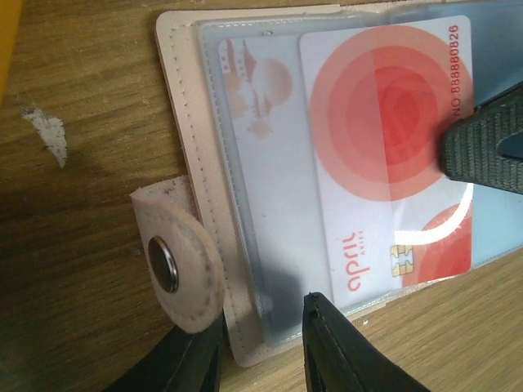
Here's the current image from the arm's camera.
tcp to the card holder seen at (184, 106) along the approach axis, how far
18 millimetres from the fingertips.
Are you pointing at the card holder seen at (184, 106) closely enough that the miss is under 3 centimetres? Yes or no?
No
